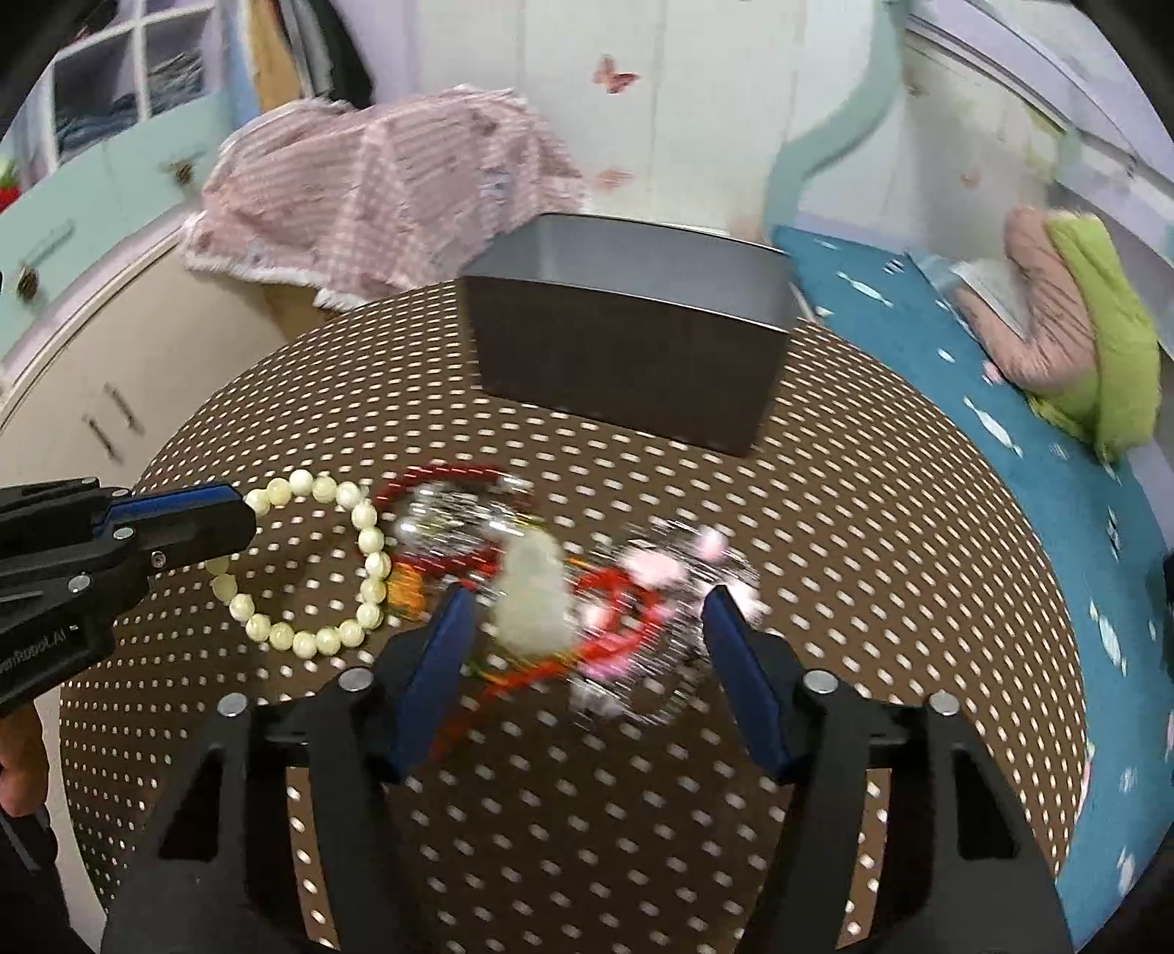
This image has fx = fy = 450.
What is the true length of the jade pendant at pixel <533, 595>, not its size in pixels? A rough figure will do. Maybe 4 cm.
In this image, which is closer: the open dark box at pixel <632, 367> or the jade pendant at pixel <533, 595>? the jade pendant
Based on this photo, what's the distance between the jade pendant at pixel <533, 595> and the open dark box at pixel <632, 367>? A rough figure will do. Roughly 10 cm in a straight line.
